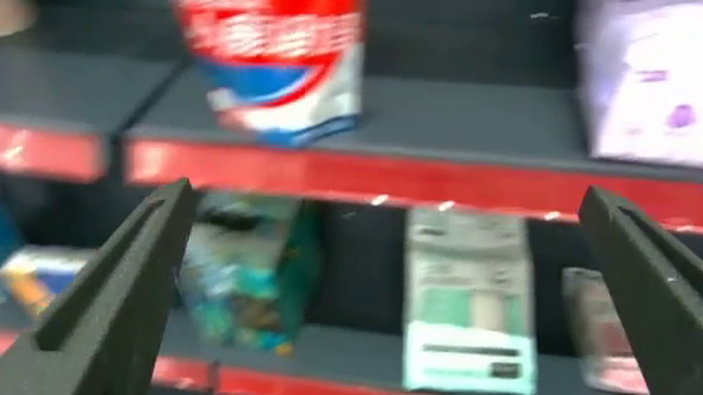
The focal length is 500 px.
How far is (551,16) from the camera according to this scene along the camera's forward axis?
0.613 m

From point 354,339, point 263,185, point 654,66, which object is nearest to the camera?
point 654,66

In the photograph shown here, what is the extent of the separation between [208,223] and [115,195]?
0.306 metres

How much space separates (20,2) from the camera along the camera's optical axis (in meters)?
0.608

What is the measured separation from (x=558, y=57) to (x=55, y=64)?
21.59 inches

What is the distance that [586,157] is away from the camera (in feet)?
1.366

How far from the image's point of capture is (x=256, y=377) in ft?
2.233

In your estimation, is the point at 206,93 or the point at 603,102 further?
the point at 206,93

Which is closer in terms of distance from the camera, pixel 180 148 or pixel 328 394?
pixel 180 148

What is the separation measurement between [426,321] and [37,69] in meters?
0.549

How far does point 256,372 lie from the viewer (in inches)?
26.78

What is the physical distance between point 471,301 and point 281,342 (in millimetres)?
269

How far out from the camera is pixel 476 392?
0.654 m

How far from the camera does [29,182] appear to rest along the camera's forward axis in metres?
0.844

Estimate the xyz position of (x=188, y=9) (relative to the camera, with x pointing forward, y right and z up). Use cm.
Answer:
(39.3, -12.5, 14.4)

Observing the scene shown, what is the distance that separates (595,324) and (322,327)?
399 mm

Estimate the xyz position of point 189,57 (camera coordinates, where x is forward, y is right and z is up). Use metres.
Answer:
(0.565, -0.179, 0.155)

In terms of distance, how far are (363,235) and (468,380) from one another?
306 mm

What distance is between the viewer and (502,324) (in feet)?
2.215

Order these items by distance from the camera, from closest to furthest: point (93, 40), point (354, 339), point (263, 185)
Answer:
1. point (263, 185)
2. point (93, 40)
3. point (354, 339)

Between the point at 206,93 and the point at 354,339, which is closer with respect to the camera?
the point at 206,93

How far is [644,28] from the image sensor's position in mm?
391

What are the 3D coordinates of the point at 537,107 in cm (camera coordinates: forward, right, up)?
(48.1, 17.8, 8.5)
